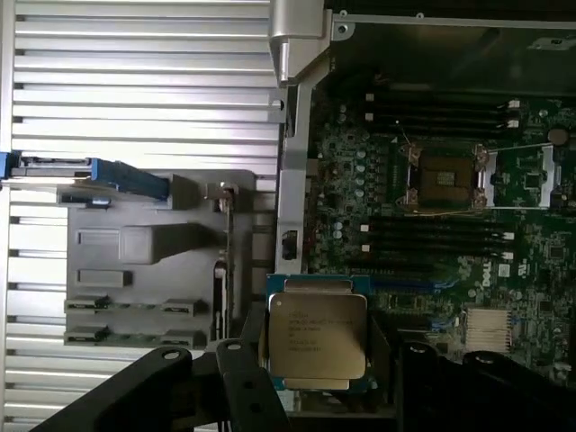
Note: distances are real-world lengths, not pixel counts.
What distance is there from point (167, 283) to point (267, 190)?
0.515 ft

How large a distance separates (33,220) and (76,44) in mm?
218

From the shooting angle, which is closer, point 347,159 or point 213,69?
point 347,159

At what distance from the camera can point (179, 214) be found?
405 millimetres

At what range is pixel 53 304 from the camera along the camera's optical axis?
42.0 centimetres

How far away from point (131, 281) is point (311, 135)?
0.26 meters

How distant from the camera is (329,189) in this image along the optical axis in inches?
15.05

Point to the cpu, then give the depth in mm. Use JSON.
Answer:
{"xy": [319, 335], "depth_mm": 136}

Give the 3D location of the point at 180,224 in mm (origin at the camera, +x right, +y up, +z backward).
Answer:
(-108, -4, -357)

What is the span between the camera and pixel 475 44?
0.866 ft

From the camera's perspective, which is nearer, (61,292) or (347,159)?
(347,159)

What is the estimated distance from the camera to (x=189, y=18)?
0.41m

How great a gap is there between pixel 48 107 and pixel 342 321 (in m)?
0.45

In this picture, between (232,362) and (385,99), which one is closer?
(232,362)

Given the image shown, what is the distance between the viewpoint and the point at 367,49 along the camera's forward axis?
0.29 metres

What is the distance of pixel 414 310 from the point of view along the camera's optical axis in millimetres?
381

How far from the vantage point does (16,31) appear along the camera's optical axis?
421mm

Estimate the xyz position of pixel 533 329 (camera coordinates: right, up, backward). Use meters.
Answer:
(0.263, -0.117, -0.375)
